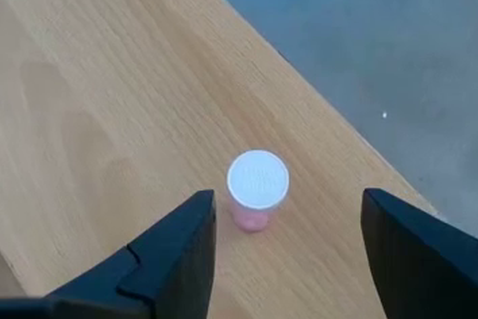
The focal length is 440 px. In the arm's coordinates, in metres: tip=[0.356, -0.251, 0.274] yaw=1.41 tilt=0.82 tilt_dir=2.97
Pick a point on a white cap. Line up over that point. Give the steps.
White cap: pixel (259, 170)
Spot straight below the gripper: (271, 281)
Offset right in the picture ~ -0.008 m
Offset up in the picture ~ 0.036 m
Picture right, in the arm's axes = (cos(yaw), sin(yaw)) = (cos(1.41), sin(1.41)) = (0.160, 0.987)
Picture up, in the arm's axes = (-sin(yaw), cos(yaw)) = (-0.987, 0.160)
Move = offset right * picture right + offset up * picture up = -0.008 * (0.160, 0.987) + 0.036 * (-0.987, 0.160) = (-0.037, -0.002) m
New position = tip + move = (0.356, -0.251) + (-0.037, -0.002) = (0.319, -0.253) m
Distance to move = sqrt((-0.037)**2 + (-0.002)**2) = 0.037 m
Lined up already (within 0.02 m)? 0.037 >= 0.02, so no
